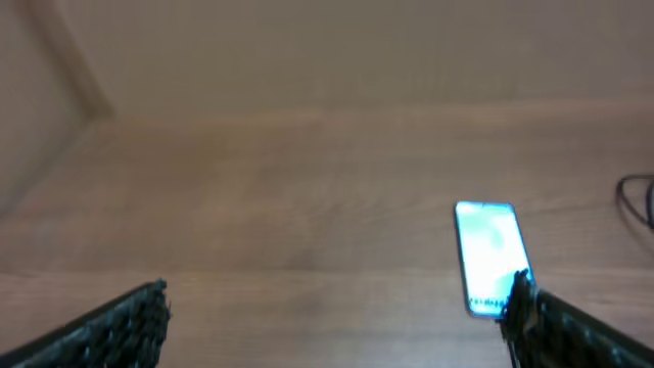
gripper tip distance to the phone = 0.361 meters
